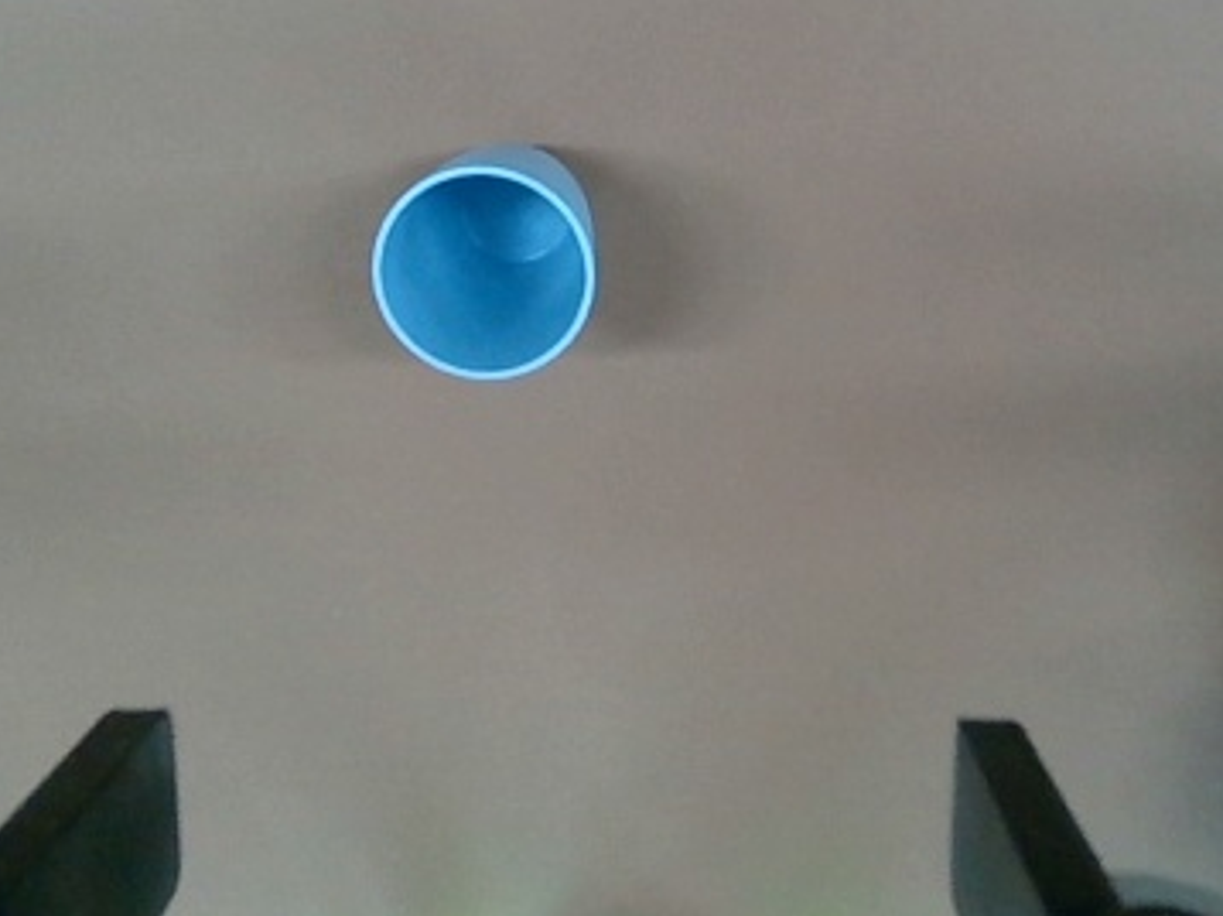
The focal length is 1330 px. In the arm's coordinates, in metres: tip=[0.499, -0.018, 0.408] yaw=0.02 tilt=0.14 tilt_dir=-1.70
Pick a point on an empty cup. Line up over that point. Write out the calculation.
Empty cup: at (483, 268)
Spot straight below the gripper: (649, 163)
Offset right in the image: about -0.070 m
Offset up in the image: about -0.042 m
Image right, in the arm's axes = (cos(yaw), sin(yaw)) = (cos(0.02), sin(0.02)) = (1.000, 0.020)
Image up, in the arm's axes = (-sin(yaw), cos(yaw)) = (-0.020, 1.000)
Move = offset right * image right + offset up * image up = -0.070 * (1.000, 0.020) + (-0.042) * (-0.020, 1.000) = (-0.069, -0.043) m
Goal = tip + move = (0.499, -0.018) + (-0.069, -0.043) = (0.430, -0.061) m
Distance to move = sqrt((-0.069)^2 + (-0.043)^2) = 0.081 m
Lined up before moving (within 0.02 m)? 0.081 >= 0.02, so no
